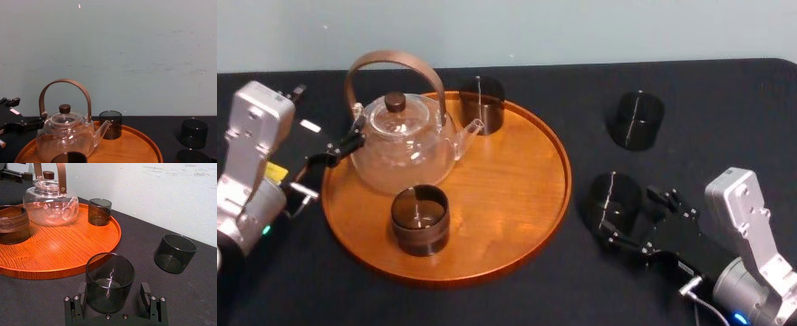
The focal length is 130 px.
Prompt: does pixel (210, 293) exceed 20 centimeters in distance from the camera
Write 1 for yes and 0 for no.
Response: 1

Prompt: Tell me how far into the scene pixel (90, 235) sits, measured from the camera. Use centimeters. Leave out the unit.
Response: 34.6

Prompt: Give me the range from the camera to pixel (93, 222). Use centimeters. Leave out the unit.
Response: 38.8

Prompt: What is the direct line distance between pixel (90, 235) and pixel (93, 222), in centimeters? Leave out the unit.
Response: 5.8

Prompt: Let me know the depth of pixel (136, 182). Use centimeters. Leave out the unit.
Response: 44.8

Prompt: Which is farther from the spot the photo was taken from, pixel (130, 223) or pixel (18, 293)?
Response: pixel (130, 223)

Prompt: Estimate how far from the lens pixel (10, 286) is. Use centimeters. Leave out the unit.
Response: 20.2

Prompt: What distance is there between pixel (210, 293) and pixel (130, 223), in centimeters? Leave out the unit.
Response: 28.6

